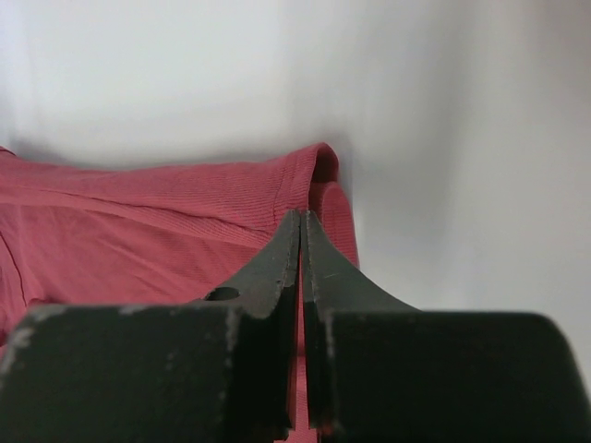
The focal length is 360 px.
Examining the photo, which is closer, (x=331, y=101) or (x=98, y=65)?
(x=331, y=101)

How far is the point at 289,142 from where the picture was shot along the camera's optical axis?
0.769 feet

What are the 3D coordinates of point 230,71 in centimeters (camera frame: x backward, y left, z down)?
(-24.9, 4.8, -10.2)

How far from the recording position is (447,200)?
19.5 cm

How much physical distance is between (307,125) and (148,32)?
0.17m

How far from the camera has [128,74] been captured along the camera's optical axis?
0.967 ft

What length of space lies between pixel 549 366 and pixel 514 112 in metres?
0.18

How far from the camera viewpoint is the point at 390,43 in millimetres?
204

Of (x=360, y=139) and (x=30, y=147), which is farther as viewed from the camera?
(x=30, y=147)

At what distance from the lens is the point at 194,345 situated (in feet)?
0.11

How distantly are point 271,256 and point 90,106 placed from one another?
1.006ft

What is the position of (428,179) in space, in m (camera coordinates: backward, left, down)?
(-0.199, -0.075, -0.020)

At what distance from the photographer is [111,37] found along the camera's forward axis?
0.991ft

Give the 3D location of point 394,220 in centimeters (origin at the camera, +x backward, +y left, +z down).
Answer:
(-20.8, -5.8, 0.3)

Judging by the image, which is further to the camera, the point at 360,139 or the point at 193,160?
the point at 193,160

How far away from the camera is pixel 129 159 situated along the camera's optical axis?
0.30 metres

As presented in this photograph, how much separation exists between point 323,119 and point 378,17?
66 millimetres

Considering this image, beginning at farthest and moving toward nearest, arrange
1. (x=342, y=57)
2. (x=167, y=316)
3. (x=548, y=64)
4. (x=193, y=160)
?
(x=193, y=160)
(x=342, y=57)
(x=548, y=64)
(x=167, y=316)

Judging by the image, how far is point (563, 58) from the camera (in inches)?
6.69

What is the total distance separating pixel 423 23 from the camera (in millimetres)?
196

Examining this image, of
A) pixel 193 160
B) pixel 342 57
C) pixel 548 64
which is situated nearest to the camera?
pixel 548 64

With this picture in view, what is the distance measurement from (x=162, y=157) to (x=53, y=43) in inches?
7.45

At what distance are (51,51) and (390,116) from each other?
1.127ft
